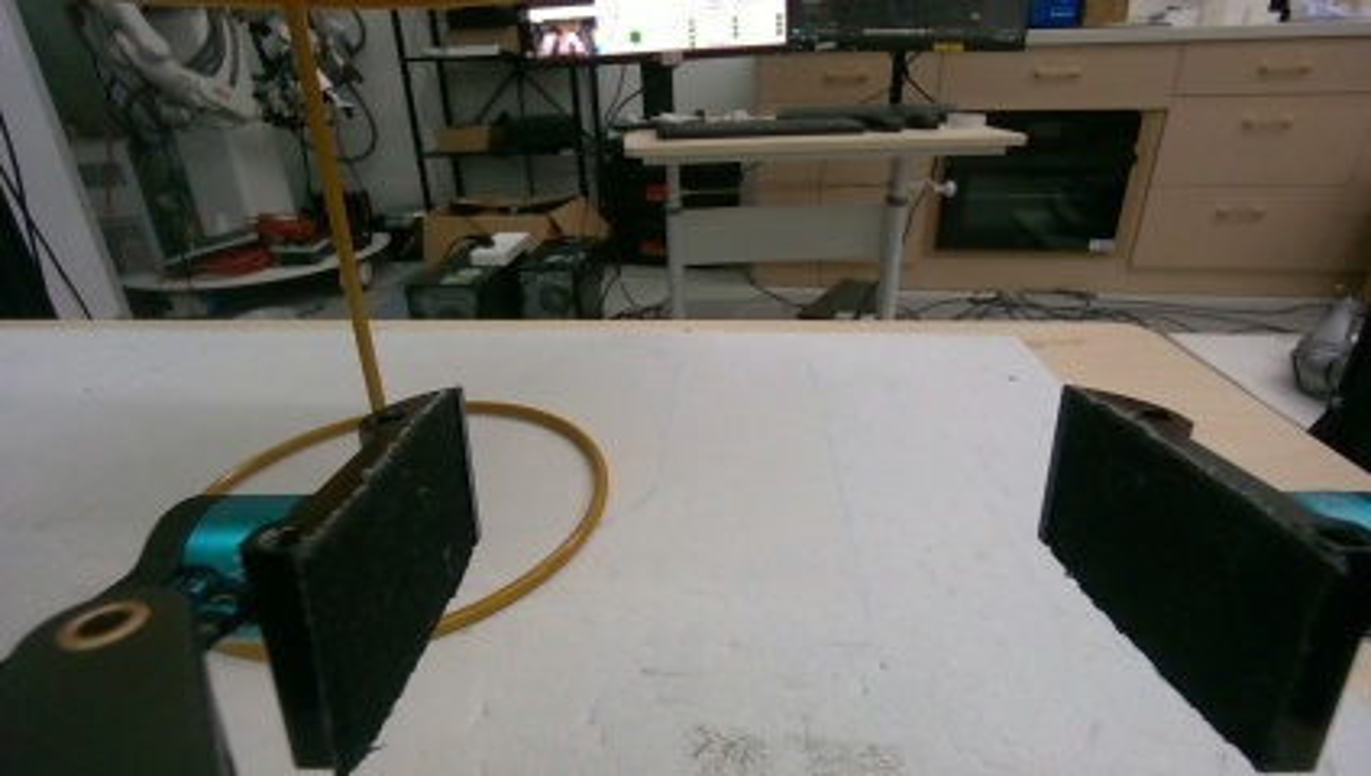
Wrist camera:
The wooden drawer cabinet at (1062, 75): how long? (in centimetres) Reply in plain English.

The actual length of the wooden drawer cabinet at (1062, 75) is close to 71.3 cm.

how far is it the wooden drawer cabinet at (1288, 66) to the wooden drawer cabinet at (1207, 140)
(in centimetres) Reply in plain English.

As the crow flies, the wooden drawer cabinet at (1288, 66) to the wooden drawer cabinet at (1207, 140) is 27.2 cm.

